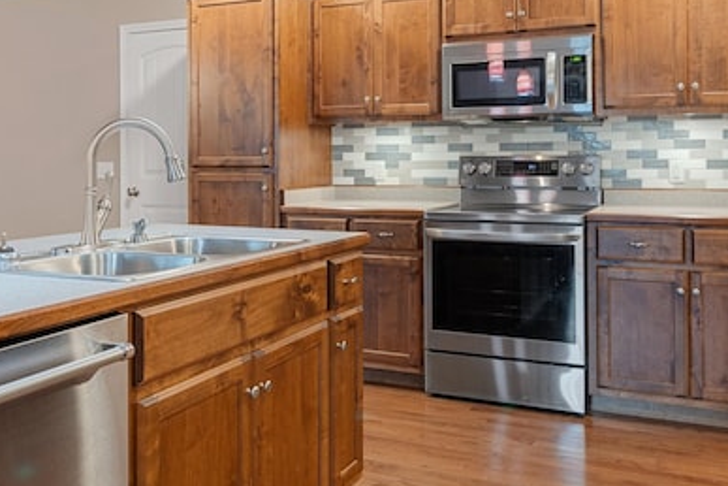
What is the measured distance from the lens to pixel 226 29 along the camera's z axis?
4049 millimetres

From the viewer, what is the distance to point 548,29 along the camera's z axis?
12.1 ft

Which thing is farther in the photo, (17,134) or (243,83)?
(17,134)

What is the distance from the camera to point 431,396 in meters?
3.77

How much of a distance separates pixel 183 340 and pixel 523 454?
183 cm

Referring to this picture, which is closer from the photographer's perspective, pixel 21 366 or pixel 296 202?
pixel 21 366

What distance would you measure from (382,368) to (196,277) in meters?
2.38

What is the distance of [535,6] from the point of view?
3710mm

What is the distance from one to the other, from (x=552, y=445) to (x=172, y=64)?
3.47 m

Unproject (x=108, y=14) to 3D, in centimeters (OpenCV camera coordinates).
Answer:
(-184, -164, 521)

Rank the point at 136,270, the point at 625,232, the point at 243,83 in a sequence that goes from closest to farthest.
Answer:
the point at 136,270
the point at 625,232
the point at 243,83

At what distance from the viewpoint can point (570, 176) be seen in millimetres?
3924

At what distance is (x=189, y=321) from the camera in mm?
1647

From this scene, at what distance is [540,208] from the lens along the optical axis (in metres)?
3.95

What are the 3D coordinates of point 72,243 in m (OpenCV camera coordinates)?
(-0.90, 0.00, 2.30)

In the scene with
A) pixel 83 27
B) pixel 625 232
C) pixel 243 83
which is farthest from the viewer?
pixel 83 27

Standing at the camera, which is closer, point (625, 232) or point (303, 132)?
point (625, 232)

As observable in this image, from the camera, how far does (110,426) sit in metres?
1.44

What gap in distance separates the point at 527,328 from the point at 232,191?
176 cm

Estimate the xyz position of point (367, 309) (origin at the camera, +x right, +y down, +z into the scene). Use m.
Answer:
(0.02, 0.34, 3.91)

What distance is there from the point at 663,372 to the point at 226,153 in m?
2.46

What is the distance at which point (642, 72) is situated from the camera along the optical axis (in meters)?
3.55

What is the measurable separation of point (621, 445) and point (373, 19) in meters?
2.47
